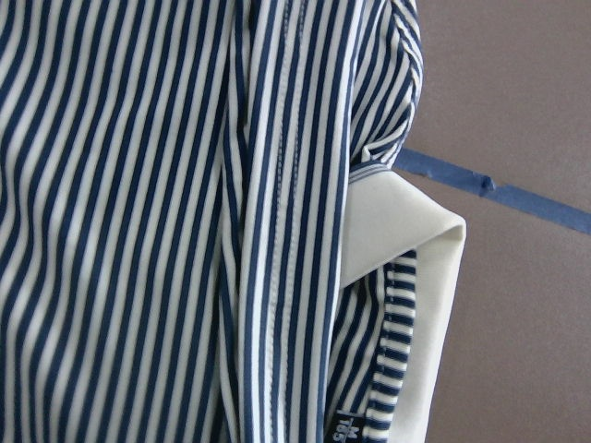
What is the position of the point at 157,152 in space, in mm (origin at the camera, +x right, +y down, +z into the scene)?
(-50, -24, 155)

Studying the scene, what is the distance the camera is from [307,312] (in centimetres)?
15.6

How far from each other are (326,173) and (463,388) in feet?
0.357

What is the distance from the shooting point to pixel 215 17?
0.163 meters

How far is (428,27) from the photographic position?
0.192 metres

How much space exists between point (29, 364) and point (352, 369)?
0.368 feet

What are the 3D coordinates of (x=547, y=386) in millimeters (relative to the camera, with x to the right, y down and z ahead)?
(111, 74, 189)

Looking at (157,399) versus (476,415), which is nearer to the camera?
(157,399)

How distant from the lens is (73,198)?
147 mm

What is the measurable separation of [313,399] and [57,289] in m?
0.097

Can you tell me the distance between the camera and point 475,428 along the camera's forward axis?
180mm

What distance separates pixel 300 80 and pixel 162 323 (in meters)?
0.103

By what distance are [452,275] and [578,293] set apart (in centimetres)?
7.5

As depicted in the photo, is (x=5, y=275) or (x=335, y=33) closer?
(x=5, y=275)

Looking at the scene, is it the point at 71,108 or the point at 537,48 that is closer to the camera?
the point at 71,108

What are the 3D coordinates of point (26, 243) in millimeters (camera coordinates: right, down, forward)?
(-92, 8, 145)

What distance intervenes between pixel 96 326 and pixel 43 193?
0.048m

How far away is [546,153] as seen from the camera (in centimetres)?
19.9

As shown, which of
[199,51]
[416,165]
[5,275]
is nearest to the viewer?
[5,275]

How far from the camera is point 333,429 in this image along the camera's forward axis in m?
0.157

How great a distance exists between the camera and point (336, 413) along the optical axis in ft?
0.520

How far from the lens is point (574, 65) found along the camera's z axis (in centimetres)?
20.7

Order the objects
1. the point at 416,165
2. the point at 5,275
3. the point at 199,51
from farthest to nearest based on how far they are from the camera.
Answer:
1. the point at 416,165
2. the point at 199,51
3. the point at 5,275
